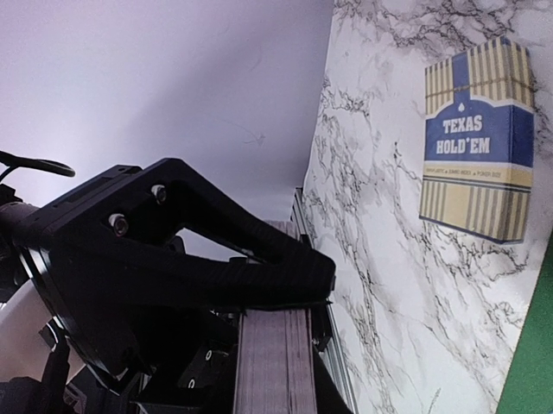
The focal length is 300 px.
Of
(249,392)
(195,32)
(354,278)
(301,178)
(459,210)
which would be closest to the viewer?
(249,392)

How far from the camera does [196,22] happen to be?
395mm

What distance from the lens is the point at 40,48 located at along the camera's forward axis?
1.216ft

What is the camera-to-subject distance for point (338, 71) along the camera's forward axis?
354mm

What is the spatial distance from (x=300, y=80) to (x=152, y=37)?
0.254m

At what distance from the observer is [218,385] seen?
67 mm

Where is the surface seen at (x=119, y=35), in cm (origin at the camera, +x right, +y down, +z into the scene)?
(-24.5, -27.6, 38.9)

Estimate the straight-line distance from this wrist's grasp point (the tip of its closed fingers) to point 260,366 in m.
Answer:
0.030

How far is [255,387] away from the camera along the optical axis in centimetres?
6.2

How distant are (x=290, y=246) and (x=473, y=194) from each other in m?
0.092

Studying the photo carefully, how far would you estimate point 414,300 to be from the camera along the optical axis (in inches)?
7.28

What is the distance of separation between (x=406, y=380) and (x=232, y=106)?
45.9 cm

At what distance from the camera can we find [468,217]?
0.116 m

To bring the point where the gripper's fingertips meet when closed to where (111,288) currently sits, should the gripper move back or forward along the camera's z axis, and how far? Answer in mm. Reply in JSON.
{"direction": "back", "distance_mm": 22}

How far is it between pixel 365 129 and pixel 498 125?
0.186m

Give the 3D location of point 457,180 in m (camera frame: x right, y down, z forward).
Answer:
(0.092, -0.012, 0.126)

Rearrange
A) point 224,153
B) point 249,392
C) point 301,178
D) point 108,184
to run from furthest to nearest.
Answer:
point 301,178 → point 224,153 → point 108,184 → point 249,392

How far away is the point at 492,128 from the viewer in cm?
10.0

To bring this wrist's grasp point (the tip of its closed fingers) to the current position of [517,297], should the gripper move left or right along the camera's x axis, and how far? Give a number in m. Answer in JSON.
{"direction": "right", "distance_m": 0.112}

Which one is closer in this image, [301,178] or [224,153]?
[224,153]

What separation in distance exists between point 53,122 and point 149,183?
550 millimetres

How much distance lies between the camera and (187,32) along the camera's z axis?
403 mm

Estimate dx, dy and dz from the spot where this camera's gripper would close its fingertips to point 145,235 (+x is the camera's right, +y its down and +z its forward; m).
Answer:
(-0.043, -0.042, 0.001)

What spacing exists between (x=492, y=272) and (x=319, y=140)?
350 millimetres

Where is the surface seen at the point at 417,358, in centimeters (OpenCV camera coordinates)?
(10.2, 10.5, 16.8)

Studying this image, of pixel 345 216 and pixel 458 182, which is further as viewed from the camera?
pixel 345 216

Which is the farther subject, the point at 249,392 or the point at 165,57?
the point at 165,57
